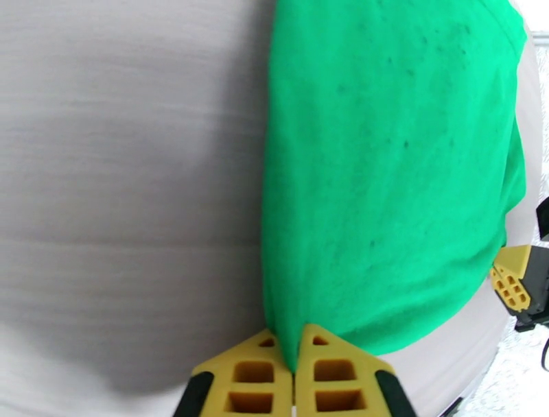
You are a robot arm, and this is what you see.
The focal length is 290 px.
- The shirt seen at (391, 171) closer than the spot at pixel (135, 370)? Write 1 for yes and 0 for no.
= 0
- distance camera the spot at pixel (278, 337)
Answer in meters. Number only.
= 0.079
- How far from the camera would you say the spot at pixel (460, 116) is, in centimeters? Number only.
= 12.7
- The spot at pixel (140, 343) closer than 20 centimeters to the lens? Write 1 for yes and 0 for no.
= 1
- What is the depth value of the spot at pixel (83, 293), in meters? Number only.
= 0.062
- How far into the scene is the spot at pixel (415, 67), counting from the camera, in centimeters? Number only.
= 10.6
